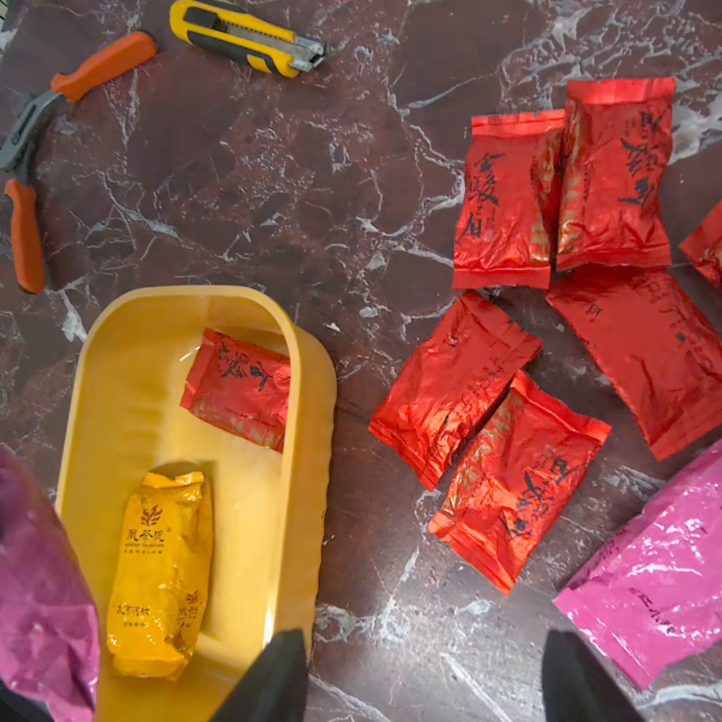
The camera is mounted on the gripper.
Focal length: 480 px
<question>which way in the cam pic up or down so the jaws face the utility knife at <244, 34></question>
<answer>up</answer>
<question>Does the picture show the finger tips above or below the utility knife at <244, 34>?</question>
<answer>below</answer>
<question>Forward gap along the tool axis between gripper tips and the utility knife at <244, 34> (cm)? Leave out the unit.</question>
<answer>36.7</answer>
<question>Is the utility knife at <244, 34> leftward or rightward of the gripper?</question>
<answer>left</answer>
